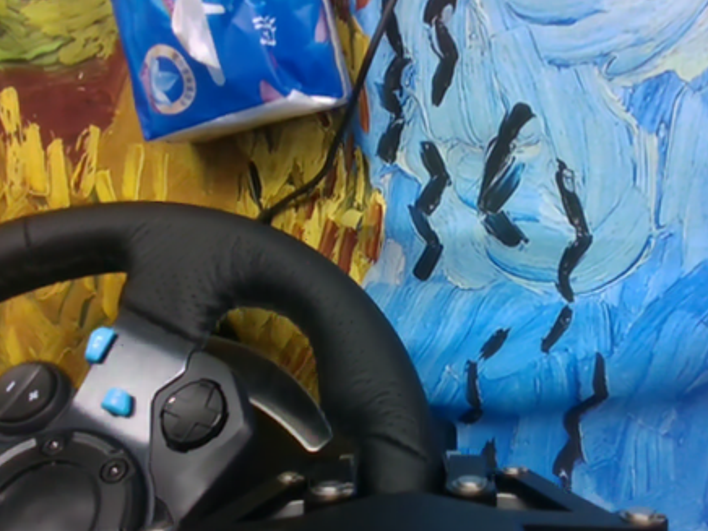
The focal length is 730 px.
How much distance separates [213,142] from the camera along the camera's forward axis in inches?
15.43

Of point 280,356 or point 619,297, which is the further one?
point 280,356

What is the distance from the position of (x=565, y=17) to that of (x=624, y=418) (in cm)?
20.2

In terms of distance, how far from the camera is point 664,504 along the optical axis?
37.5 cm

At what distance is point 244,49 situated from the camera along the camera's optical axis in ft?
1.081

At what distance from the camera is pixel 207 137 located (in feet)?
1.217

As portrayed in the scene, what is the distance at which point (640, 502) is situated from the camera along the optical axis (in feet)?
1.240

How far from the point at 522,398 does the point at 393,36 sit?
193 millimetres

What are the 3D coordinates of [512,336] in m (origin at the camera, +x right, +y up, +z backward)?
(0.081, -0.037, -0.368)

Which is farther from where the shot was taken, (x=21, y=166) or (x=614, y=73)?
(x=21, y=166)

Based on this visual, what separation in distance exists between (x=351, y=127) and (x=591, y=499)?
234 mm

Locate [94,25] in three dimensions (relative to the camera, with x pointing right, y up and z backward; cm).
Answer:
(-13.4, 12.5, -39.7)

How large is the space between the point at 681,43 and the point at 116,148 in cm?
29.0

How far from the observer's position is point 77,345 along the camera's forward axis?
43.4 cm

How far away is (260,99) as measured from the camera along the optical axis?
1.107 ft

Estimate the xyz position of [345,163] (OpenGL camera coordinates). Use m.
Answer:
(-0.004, 0.052, -0.372)

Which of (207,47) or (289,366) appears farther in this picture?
(289,366)

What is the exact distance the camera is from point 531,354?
36.7 cm

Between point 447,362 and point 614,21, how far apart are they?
184 millimetres

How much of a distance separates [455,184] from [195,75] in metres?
0.132

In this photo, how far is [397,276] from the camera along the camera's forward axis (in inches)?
14.87
